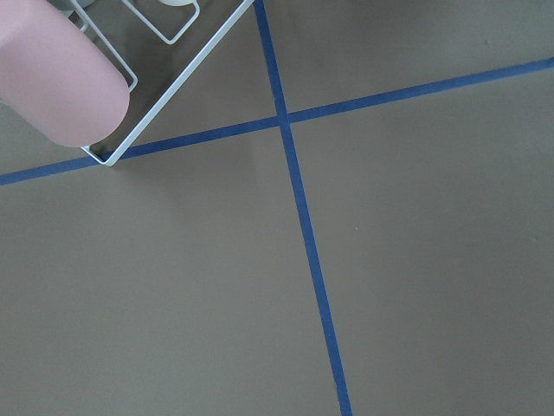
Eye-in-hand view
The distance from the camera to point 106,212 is 381 millimetres.
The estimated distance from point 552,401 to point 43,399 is 474 millimetres.
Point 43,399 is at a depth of 375 millimetres.
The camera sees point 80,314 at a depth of 378 millimetres.
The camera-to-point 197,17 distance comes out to 385 millimetres.
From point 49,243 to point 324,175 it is 267 millimetres.
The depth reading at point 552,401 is 370 millimetres.
